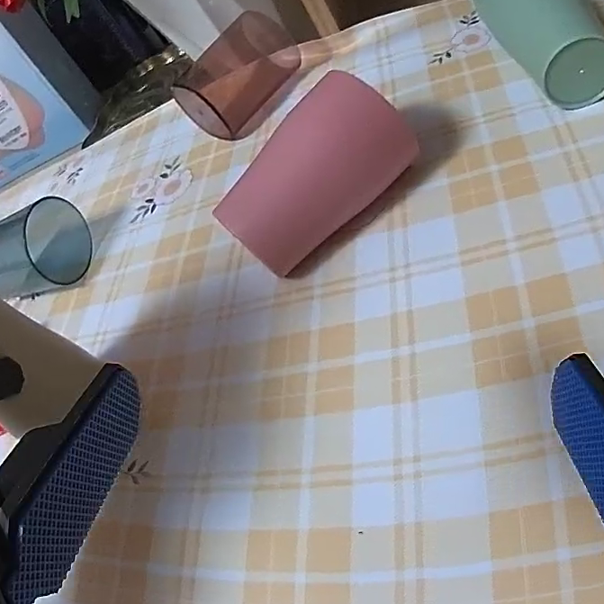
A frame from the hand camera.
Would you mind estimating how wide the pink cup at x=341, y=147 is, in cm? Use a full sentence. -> A gripper closing on the pink cup at x=341, y=147 needs an opening of about 6.3 cm.
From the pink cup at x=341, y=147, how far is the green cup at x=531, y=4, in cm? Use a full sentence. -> Taking depth into account, the pink cup at x=341, y=147 and the green cup at x=531, y=4 are 14.7 cm apart.
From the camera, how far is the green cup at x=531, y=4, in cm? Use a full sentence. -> The distance from the camera to the green cup at x=531, y=4 is 30.2 cm.
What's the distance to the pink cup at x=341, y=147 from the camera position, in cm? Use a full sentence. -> From the viewpoint of this photo, the pink cup at x=341, y=147 is 28.6 cm away.
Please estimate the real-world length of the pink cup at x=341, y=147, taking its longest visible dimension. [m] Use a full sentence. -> The overall length of the pink cup at x=341, y=147 works out to 0.104 m.
